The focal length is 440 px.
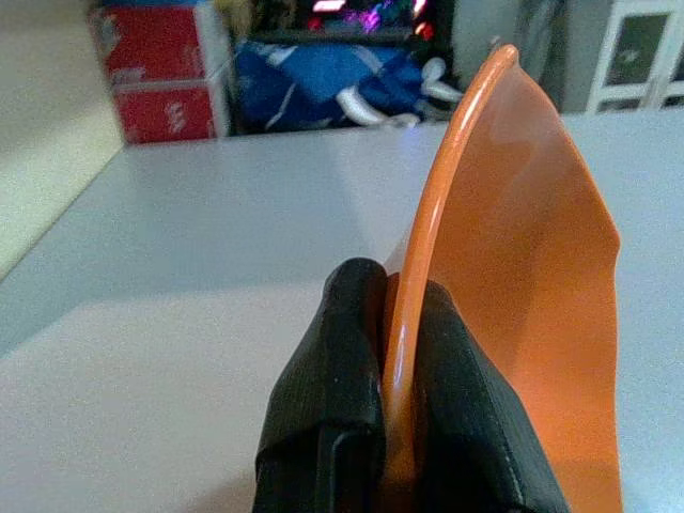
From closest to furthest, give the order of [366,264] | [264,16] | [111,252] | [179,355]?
[366,264] < [179,355] < [111,252] < [264,16]

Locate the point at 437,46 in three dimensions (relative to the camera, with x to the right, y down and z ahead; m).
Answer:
(0.211, -0.476, 0.976)

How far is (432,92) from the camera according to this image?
870 mm

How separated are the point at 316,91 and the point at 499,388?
789 millimetres

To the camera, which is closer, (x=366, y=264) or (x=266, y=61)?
(x=366, y=264)

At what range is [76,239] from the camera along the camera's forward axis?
0.411 meters

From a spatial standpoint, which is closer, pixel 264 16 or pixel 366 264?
pixel 366 264

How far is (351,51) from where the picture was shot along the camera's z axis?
797 mm

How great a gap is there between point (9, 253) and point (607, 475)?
44.8 centimetres

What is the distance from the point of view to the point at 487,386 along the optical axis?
0.197 ft

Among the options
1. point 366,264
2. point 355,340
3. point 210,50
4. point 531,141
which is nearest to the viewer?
point 355,340

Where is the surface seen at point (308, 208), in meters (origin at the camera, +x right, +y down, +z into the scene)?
(-0.039, -0.049, 0.455)

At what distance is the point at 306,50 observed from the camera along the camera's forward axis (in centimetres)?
77.4

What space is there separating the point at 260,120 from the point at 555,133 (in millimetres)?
746

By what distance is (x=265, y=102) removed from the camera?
0.799 m

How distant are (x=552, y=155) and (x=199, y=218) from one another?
375 millimetres

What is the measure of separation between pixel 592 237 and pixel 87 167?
1.783 ft

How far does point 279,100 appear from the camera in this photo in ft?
2.613

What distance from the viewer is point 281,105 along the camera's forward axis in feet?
2.622

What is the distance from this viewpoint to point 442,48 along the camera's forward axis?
97.3cm

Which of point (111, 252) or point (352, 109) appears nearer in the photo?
point (111, 252)

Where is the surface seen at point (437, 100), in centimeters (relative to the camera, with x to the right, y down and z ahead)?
(18.8, -31.5, 87.4)

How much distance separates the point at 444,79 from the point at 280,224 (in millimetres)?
680
